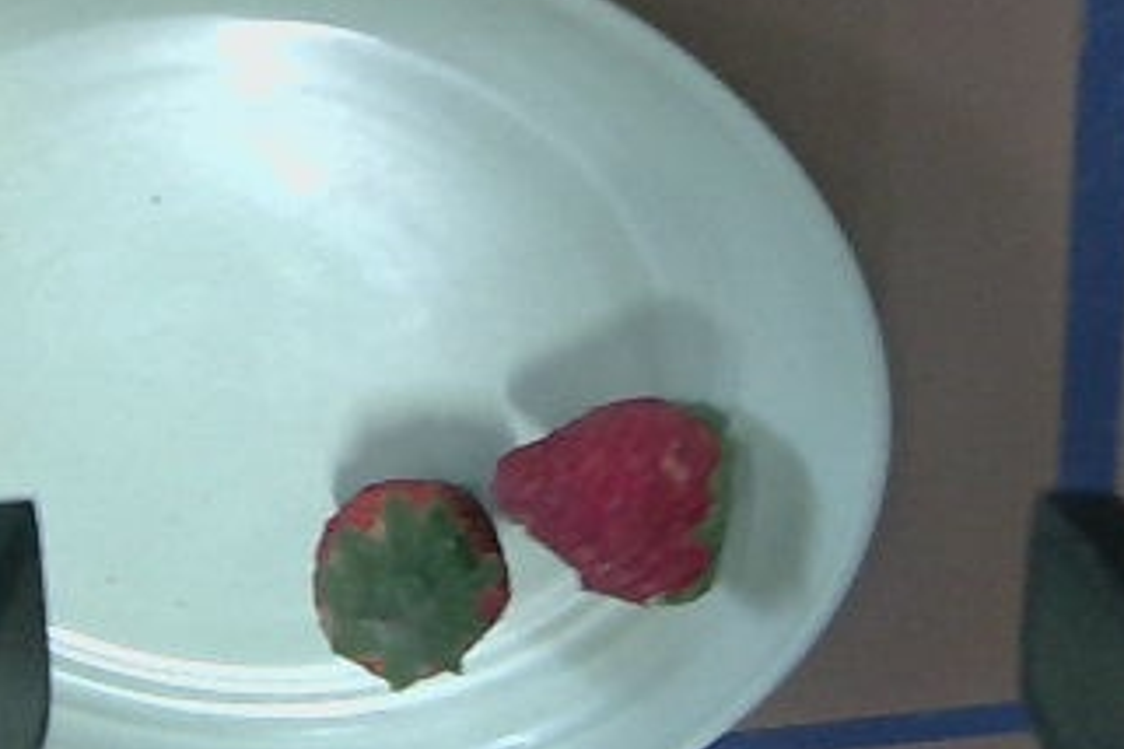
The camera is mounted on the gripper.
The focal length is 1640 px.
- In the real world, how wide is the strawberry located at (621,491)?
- 3.6 cm
